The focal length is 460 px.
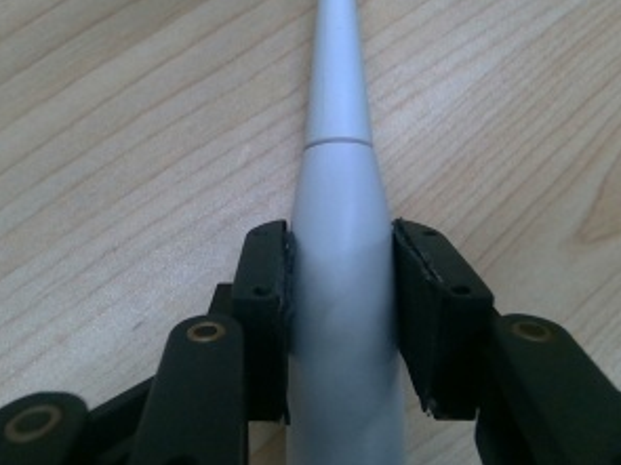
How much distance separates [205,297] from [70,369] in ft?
0.116

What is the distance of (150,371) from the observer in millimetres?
105

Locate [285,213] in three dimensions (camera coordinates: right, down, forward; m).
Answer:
(-0.006, -0.005, 0.110)

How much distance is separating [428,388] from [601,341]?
0.064 meters

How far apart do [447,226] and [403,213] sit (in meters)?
0.012

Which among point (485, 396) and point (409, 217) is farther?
point (409, 217)

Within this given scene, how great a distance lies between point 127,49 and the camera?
116 mm

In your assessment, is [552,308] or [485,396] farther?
[552,308]

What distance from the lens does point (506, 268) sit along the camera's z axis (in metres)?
0.115

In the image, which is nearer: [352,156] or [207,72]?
[352,156]

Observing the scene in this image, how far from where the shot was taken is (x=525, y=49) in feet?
0.409

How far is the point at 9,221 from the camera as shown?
10.7cm

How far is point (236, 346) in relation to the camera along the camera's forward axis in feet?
0.218

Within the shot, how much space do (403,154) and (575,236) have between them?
48 mm

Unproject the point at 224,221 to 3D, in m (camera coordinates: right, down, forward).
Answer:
(-0.021, -0.003, 0.112)

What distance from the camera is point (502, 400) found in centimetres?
6.7

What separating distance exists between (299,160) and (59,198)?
2.37 inches

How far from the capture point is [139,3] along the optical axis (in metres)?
0.118

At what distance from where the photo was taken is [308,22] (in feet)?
0.397

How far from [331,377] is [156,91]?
0.271 ft

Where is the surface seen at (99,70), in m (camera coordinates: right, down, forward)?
(-0.054, -0.042, 0.115)
